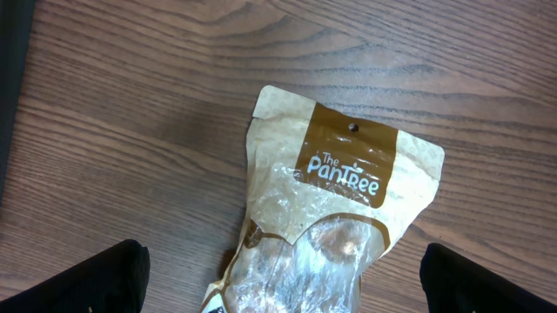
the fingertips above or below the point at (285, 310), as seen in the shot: Above
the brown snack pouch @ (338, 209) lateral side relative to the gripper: Right
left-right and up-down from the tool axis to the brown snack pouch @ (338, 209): Right by 4 centimetres, down by 5 centimetres
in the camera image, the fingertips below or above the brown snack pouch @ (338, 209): Below
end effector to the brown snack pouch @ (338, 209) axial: 10 centimetres
